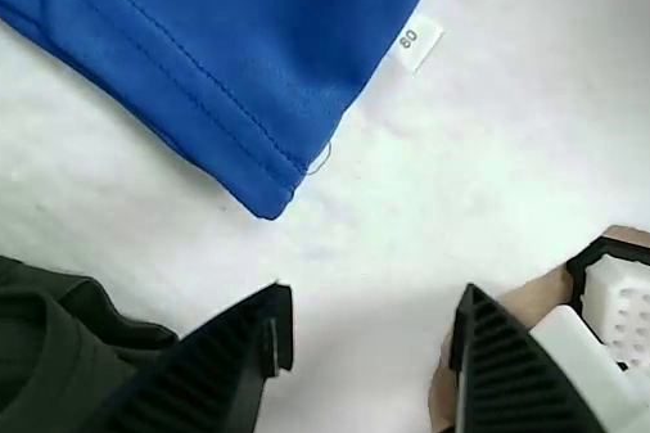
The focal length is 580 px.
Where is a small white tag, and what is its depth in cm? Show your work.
Location: (419, 40)
Edges: (401, 63), (429, 21)
Size in the image = √((429 - 401)² + (63 - 21)²) = 50 px
Real size ≈ 1.4 cm
Distance = focal length × real size / size in the image = 580 × 1.4 / 50 = 16.2 cm
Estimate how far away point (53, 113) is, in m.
0.164
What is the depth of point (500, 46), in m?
0.175
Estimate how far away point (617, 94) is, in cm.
18.9
